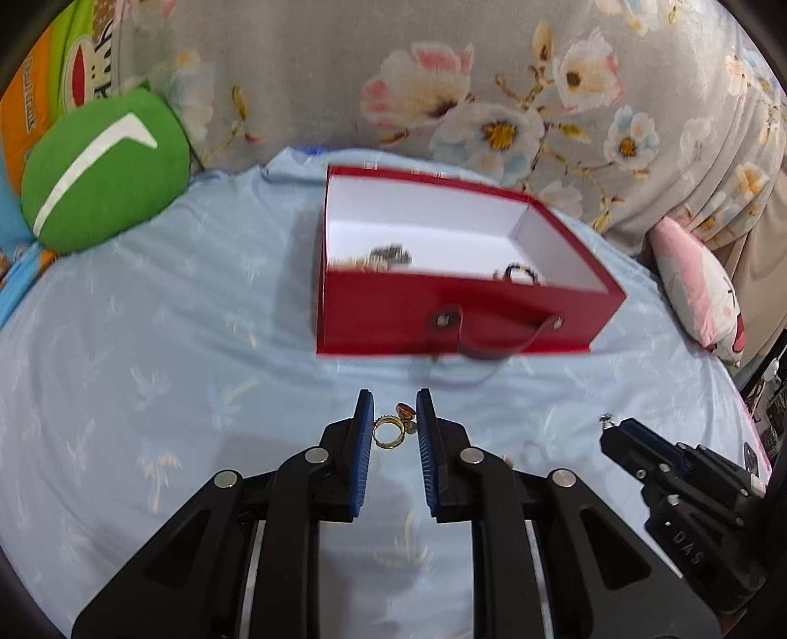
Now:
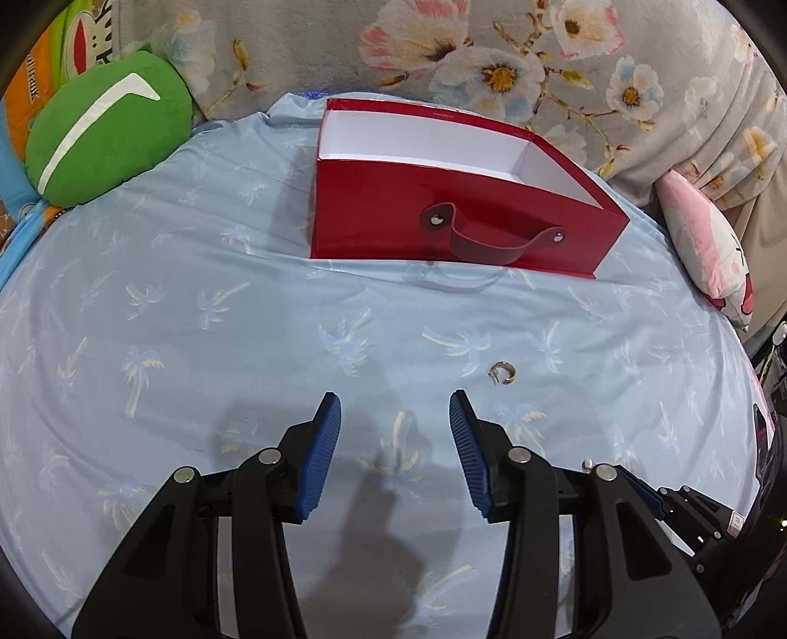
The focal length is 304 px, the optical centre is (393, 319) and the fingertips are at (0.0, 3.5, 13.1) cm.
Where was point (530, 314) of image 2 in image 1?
[529, 403]
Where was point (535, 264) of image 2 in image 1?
[534, 348]
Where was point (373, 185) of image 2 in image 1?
[381, 291]
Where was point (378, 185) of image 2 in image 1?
[387, 290]
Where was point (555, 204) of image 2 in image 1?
[556, 295]
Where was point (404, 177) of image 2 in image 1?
[412, 283]
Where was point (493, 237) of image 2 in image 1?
[496, 333]
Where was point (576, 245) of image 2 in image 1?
[574, 324]
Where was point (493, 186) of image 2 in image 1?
[499, 287]
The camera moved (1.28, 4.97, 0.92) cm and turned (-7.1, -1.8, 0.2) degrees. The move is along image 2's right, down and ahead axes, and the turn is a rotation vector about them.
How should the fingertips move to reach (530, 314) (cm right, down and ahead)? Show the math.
In image 1: (529, 403)
Lens distortion: too large to triangulate
Estimated depth ≈ 24.4 cm
Right of the camera ≈ 11.9 cm
Down from the camera ≈ -0.4 cm
Offset = (right, down, depth) - fingertips = (11.9, -0.4, 24.4) - (0.0, 3.5, 13.1) = (11.9, -3.9, 11.3) cm
Would the fingertips close on that exact spot? no
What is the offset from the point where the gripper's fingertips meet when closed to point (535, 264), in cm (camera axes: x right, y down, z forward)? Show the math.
In image 1: (534, 348)
Lens distortion: too large to triangulate
Estimated depth ≈ 28.4 cm
Right of the camera ≈ 14.6 cm
Down from the camera ≈ -5.6 cm
Offset = (right, down, depth) - fingertips = (14.6, -5.6, 28.4) - (0.0, 3.5, 13.1) = (14.6, -9.1, 15.3) cm
Would the fingertips close on that exact spot? no
